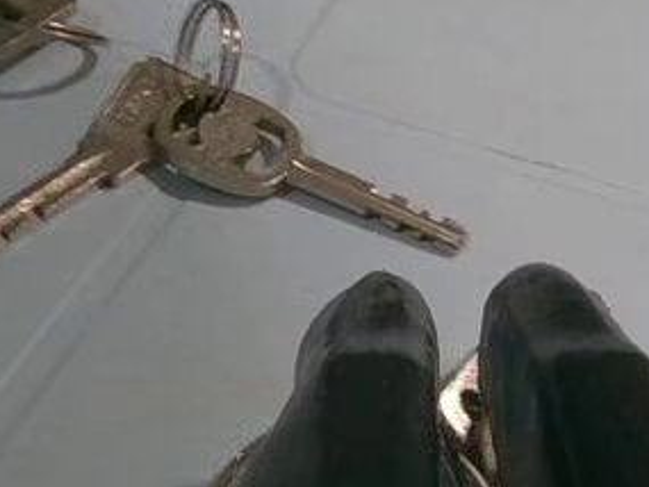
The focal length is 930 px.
How far is the spot at pixel (19, 265) from where the picture was taken (meters)? No need to be exact.
roughly 0.13m
How far is the spot at pixel (10, 454) from where the picture was taken (meters)? No need to be exact.
roughly 0.12m
How far is the spot at pixel (167, 335) from where the picture was taken (meters)? No need to be exact.
roughly 0.13m
How far is the spot at pixel (256, 265) from where the picture was taken (meters)? No need to be exact.
roughly 0.14m
How far is the spot at pixel (160, 360) from where the picture was taken (meters)? No need to be exact.
roughly 0.13m
